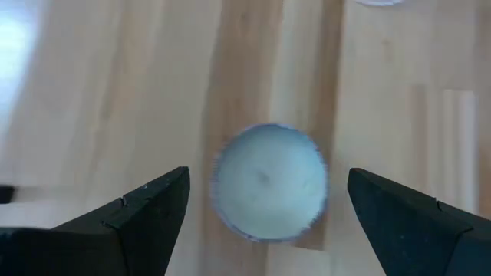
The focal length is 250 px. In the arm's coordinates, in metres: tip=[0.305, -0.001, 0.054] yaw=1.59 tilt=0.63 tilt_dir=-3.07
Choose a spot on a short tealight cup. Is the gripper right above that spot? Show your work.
Short tealight cup: pixel (268, 184)
Going straight down, the gripper lands at: (268, 188)
Offset right in the image ≈ 0.000 m
Offset up in the image ≈ 0.002 m
Image right, in the arm's axes = (cos(yaw), sin(yaw)) = (cos(1.59), sin(1.59)) = (-0.019, 1.000)
Image up, in the arm's axes = (-sin(yaw), cos(yaw)) = (-1.000, -0.019)
Move = offset right × image right + offset up × image up = 0.000 × (-0.019, 1.000) + 0.002 × (-1.000, -0.019) = (-0.002, 0.000) m
Goal = tip + move = (0.305, -0.001) + (-0.002, 0.000) = (0.303, -0.001) m
Distance to move = √((-0.002)² + 0.000²) = 0.002 m
Lined up (within 0.02 m)? 0.002 < 0.02, so yes
